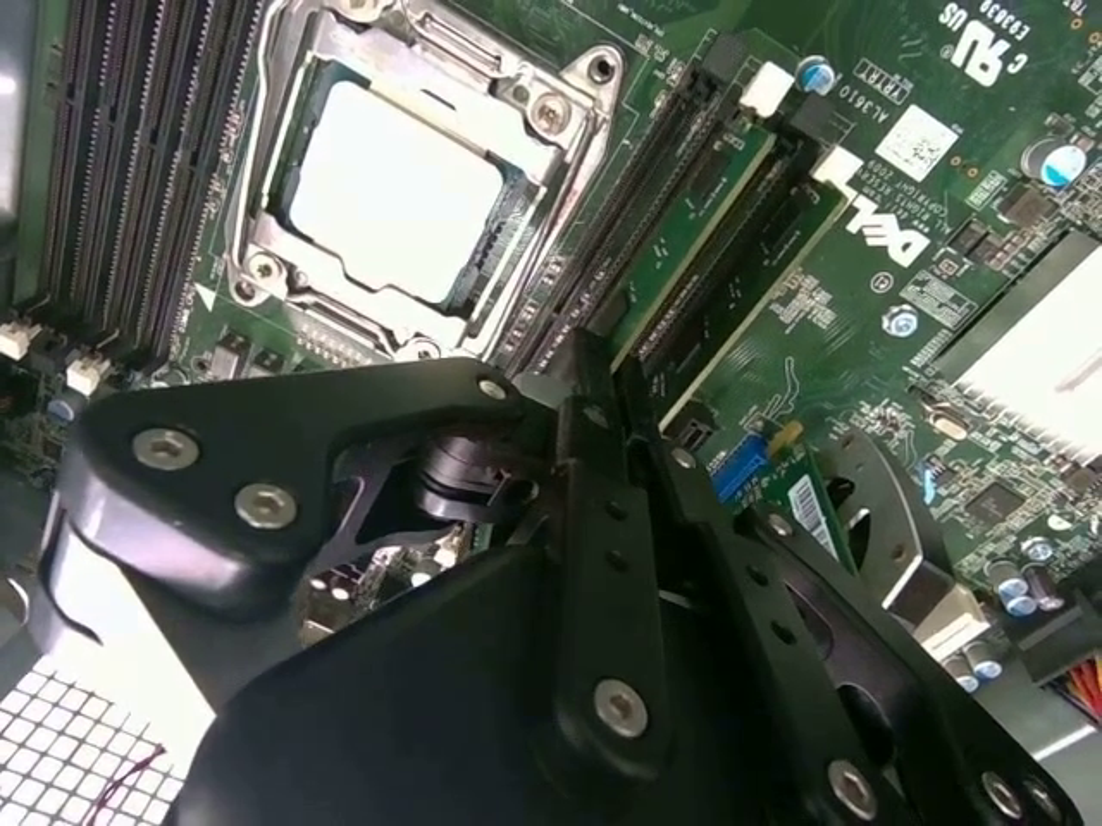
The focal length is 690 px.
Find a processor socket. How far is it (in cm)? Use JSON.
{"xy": [422, 164], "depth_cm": 15.5}
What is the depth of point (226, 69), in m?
0.154
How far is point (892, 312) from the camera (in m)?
0.166
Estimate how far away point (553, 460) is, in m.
0.118
